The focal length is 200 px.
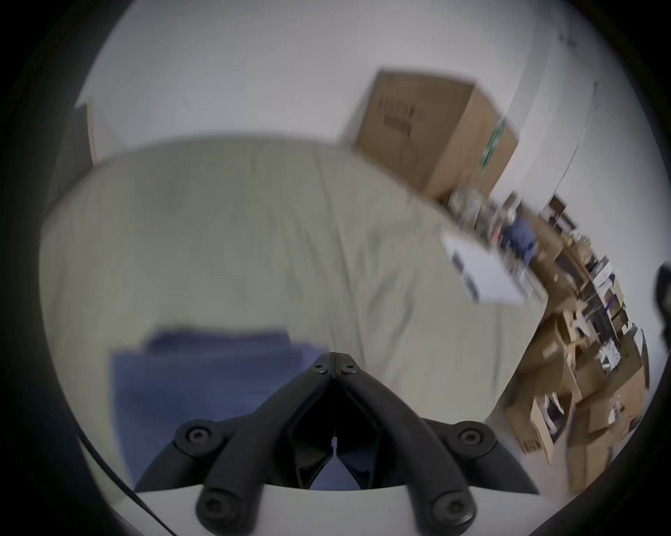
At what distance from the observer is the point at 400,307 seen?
0.275m

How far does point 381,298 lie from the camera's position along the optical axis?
0.903 ft

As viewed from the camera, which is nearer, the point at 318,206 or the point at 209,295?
the point at 209,295

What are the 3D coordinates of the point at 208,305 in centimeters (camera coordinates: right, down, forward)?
(-14.2, 4.1, 19.0)

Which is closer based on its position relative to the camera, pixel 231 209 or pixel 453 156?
pixel 231 209

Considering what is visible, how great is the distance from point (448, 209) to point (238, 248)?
728mm

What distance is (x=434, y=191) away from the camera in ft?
2.259

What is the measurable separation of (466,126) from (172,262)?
871 mm

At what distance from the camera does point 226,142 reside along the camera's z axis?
0.497m

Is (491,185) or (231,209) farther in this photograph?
(491,185)

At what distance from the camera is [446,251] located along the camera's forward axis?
0.441 meters

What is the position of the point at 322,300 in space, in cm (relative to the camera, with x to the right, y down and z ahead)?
(-1.7, 4.0, 24.3)

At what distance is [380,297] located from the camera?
276 millimetres

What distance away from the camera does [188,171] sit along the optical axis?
340 mm

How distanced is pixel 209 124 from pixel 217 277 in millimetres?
937

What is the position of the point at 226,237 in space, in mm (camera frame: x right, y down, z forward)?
(-158, -45, 258)

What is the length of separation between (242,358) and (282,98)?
3.487 ft

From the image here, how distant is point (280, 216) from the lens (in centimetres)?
32.3

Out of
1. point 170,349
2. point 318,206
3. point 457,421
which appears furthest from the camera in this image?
point 318,206

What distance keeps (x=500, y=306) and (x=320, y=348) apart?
45.6 centimetres

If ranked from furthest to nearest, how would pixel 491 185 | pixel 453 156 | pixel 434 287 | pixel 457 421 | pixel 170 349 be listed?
pixel 491 185 > pixel 453 156 > pixel 434 287 > pixel 457 421 > pixel 170 349

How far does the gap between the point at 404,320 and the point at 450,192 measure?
703 millimetres

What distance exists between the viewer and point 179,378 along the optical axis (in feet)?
0.422
